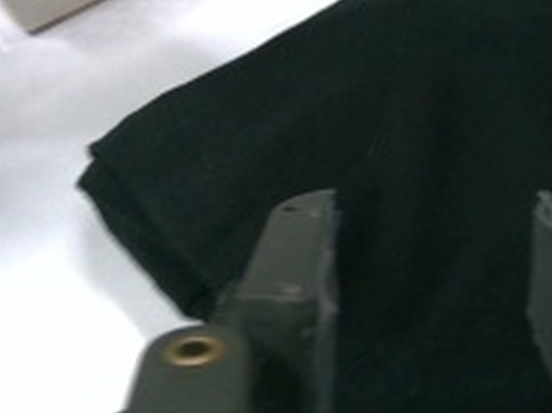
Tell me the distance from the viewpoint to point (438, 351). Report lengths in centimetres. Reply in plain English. Point (438, 351) appears at a camera distance of 16.9 cm.
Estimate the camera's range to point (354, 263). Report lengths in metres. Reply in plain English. The camera sees point (354, 263) at a depth of 0.192 m.
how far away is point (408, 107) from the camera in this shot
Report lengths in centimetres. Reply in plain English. From where the picture was taken, point (408, 107) is about 22.7 cm away.
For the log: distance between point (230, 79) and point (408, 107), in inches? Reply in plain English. The actual distance between point (230, 79) and point (408, 107) is close to 2.9 in.
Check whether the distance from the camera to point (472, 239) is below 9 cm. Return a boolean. false
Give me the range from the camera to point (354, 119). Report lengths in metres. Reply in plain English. From the lens, point (354, 119) is about 0.228 m away.
